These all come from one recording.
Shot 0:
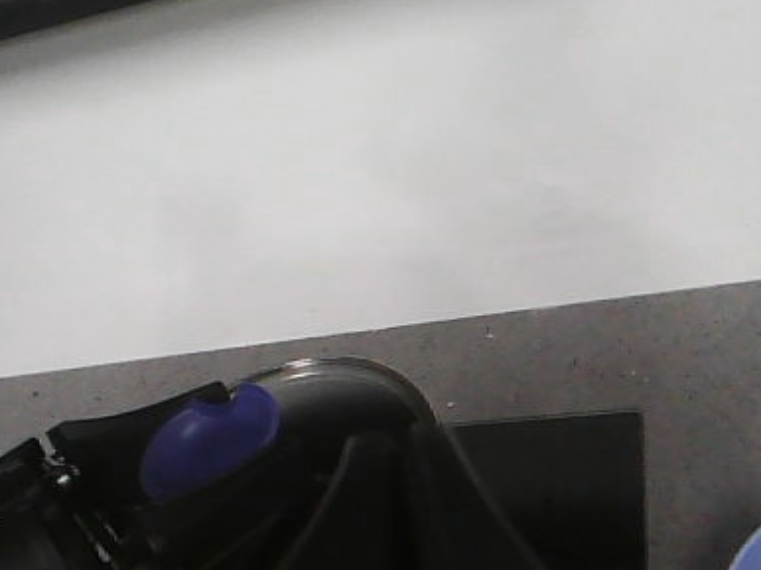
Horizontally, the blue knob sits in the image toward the left.
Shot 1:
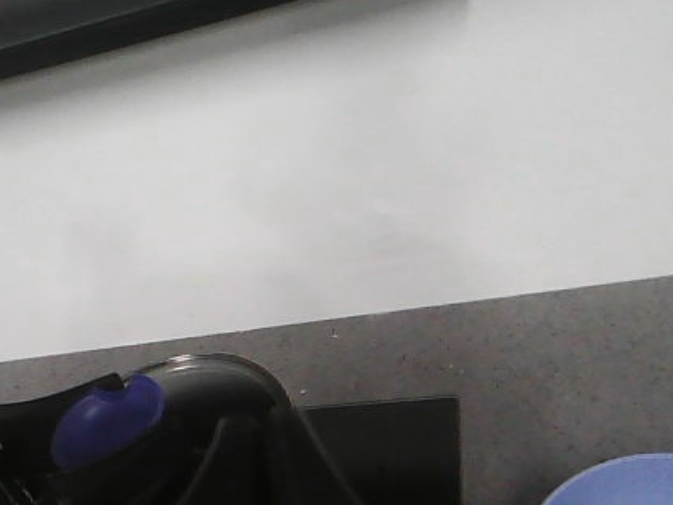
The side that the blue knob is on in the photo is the left.
